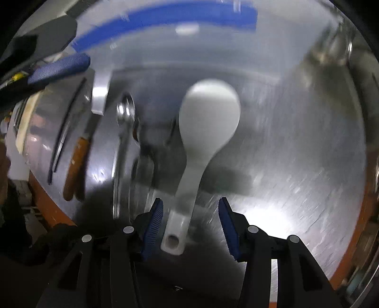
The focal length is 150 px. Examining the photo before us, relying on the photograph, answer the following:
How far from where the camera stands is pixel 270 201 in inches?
5.69

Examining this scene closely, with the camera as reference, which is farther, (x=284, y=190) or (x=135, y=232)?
(x=284, y=190)

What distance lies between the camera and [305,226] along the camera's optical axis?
13.0 cm

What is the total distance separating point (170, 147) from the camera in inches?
7.11

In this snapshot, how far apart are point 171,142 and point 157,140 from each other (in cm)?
2.0

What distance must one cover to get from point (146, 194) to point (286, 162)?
0.588ft

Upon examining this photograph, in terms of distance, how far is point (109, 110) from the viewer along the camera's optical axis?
0.215 meters

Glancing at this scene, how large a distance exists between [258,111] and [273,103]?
0.081 feet

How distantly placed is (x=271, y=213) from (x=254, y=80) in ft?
0.546

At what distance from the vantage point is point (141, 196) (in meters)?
0.184

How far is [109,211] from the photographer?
0.639 ft

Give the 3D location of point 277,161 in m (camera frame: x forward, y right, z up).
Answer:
(0.145, 0.101, 0.004)

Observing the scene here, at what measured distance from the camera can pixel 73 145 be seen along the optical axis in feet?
0.768

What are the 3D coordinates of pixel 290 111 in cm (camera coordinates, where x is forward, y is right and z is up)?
(14.0, 12.7, 6.6)

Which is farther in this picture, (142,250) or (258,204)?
(258,204)

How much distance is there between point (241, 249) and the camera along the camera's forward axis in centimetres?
6.4

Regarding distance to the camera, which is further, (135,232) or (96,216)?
(96,216)
